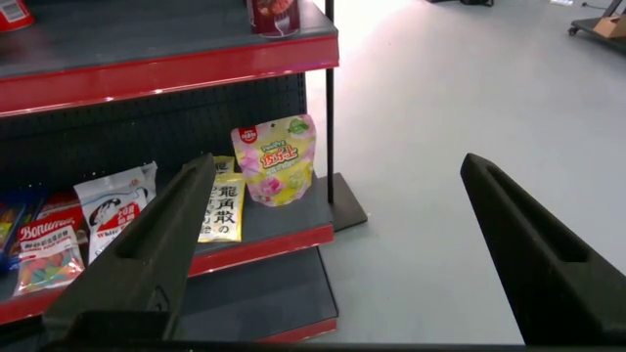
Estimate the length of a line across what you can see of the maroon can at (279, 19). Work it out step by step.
Physical size ≈ 6.2 cm
Edge pixels: (249, 19), (299, 19)
Size in pixels = 299 - 249 = 50 px
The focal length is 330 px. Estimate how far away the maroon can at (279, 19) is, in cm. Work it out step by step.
Distance = focal length * physical size / size in pixels = 330 * 6.2 / 50 = 40.9 cm
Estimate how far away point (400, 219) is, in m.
1.333
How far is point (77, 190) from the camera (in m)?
0.725
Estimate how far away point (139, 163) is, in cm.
83.6
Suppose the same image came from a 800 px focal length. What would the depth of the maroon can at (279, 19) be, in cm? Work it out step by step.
Distance = focal length * physical size / size in pixels = 800 * 6.2 / 50 = 99.2 cm
